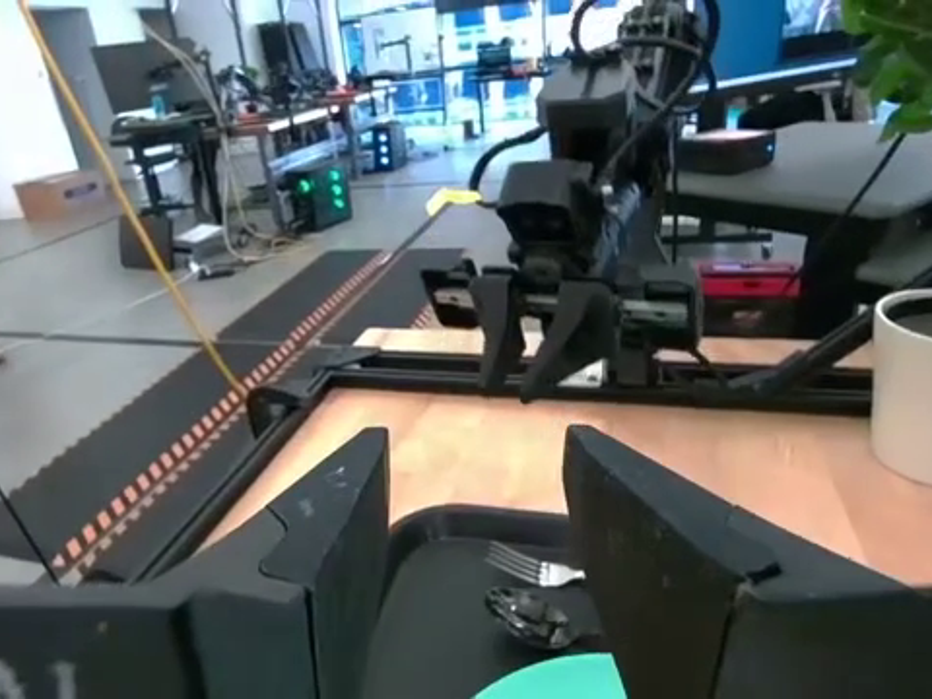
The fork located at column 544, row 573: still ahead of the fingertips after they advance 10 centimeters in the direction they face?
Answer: Yes.
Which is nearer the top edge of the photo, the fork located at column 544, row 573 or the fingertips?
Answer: The fingertips.
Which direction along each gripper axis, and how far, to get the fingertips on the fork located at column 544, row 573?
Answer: 8.7 centimeters right / 27.3 centimeters down / 30.8 centimeters forward.
